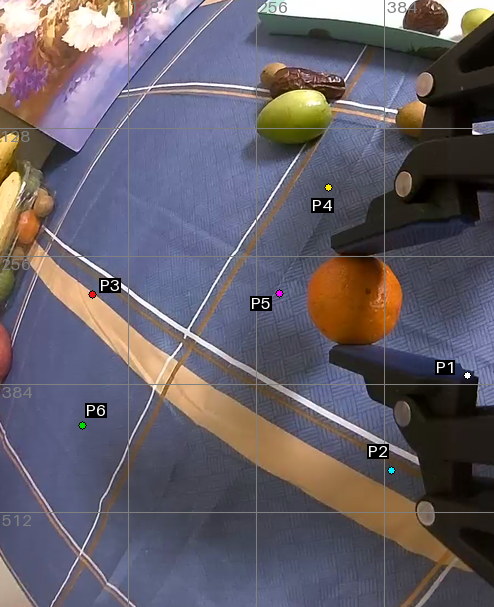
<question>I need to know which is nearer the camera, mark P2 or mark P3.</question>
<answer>Mark P2.</answer>
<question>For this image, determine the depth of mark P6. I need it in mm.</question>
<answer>239 millimetres.</answer>
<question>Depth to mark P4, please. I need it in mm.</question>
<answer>197 millimetres.</answer>
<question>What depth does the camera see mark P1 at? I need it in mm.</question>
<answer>62 millimetres.</answer>
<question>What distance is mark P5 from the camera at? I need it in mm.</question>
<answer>195 millimetres.</answer>
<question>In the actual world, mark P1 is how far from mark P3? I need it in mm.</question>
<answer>273 millimetres.</answer>
